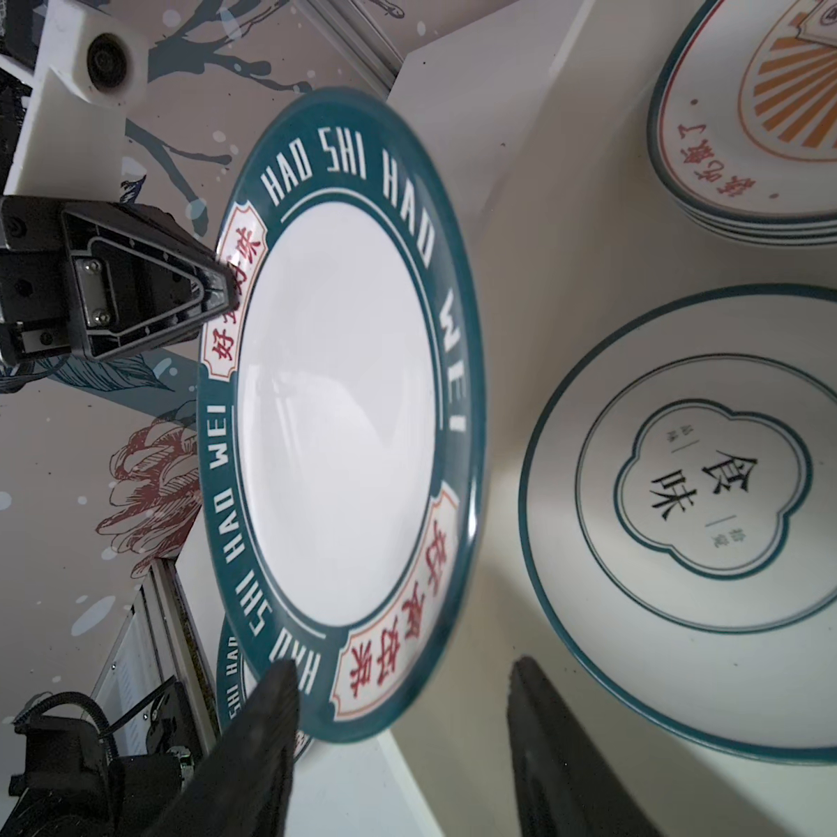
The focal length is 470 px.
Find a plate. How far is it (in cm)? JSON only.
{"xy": [342, 364], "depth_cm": 14.9}
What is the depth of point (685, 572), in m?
0.208
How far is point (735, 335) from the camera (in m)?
0.224
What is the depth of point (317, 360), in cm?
16.4
